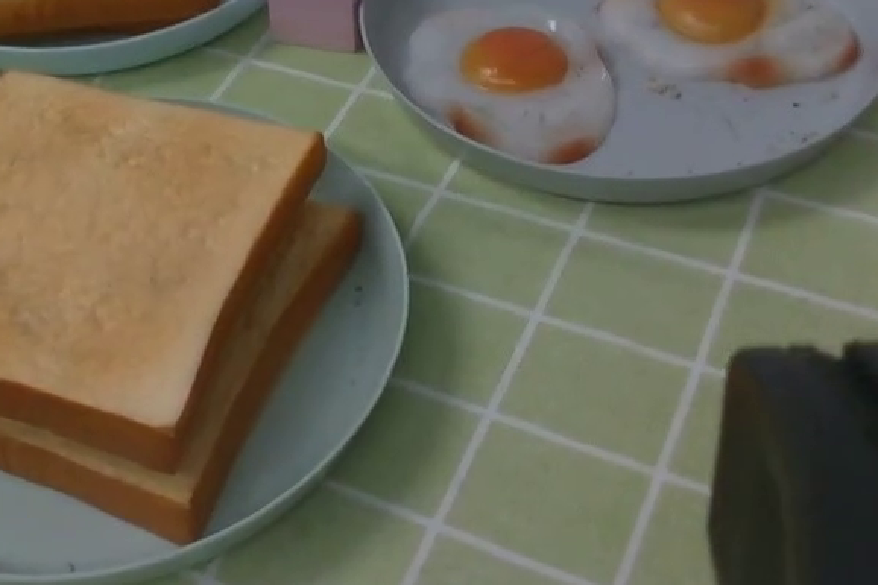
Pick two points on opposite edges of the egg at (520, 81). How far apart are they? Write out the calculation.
Physical size ~ 8.1 cm
Opposite edges: (408, 42), (614, 114)
Size in pixels = sqrt((614 - 408)**2 + (114 - 42)**2) = 218 px
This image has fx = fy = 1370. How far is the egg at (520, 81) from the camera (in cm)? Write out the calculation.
Distance from the camera = focal length * physical size / size in pixels = 1370 * 8.1 / 218 = 50.9 cm
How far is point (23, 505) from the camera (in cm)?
37.9
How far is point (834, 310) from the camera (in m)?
0.407
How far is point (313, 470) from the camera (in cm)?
35.5
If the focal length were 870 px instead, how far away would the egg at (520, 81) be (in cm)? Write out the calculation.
Distance from the camera = focal length * physical size / size in pixels = 870 * 8.1 / 218 = 32.3 cm
